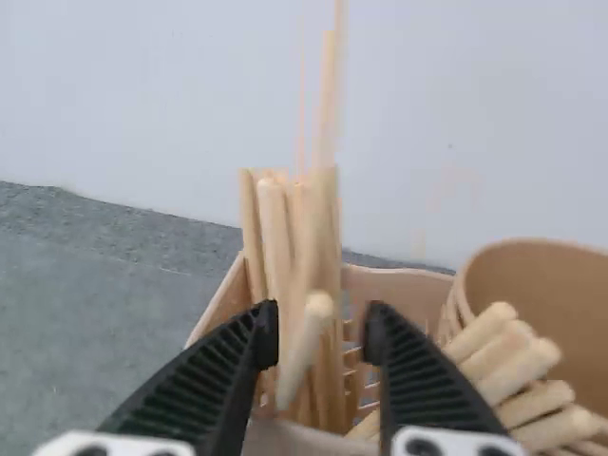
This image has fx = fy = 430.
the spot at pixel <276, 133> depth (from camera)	0.429 metres.
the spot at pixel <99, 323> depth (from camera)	0.306 metres.
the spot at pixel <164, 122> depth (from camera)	0.435 metres.
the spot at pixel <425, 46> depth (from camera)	0.372 metres.
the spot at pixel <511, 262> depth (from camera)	0.153 metres.
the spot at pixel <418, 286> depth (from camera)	0.178 metres.
